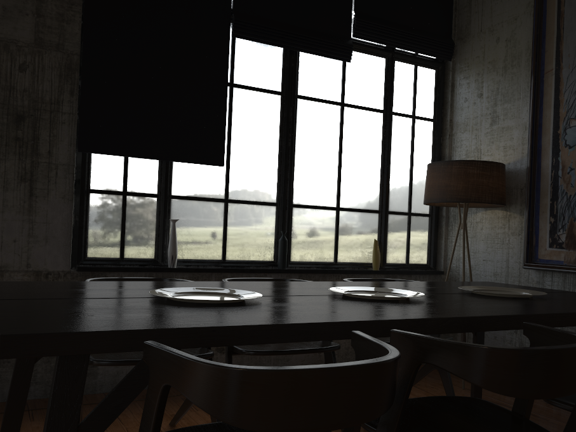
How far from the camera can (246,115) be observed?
5.13m

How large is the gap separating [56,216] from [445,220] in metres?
3.94

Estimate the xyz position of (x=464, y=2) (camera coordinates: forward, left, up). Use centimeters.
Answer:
(613, -189, 229)

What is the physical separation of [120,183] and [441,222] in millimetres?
3443

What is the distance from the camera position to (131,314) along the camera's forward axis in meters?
2.05

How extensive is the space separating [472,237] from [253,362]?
2.59 metres

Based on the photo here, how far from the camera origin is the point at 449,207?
6.13 meters

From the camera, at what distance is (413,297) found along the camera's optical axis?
10.2ft

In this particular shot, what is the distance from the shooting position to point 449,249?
6.10m

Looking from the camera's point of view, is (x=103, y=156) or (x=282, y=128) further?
(x=282, y=128)

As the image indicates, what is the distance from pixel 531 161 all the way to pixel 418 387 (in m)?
2.27

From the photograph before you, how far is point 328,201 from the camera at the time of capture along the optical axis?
5539 mm

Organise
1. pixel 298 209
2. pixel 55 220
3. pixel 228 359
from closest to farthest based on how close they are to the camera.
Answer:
pixel 228 359
pixel 55 220
pixel 298 209

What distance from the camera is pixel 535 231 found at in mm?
5090

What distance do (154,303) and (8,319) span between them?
2.12 ft

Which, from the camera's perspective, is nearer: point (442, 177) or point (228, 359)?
point (228, 359)

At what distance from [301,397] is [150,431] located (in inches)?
19.2

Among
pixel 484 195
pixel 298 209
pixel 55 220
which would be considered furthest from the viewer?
pixel 298 209

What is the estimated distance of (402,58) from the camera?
5.97m

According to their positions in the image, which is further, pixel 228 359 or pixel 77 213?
pixel 77 213

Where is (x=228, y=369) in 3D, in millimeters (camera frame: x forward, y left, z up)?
(1360, 144, -374)

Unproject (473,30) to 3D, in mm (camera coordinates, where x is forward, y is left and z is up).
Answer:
(5993, -1944, 1946)

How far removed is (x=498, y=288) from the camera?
3.78 metres
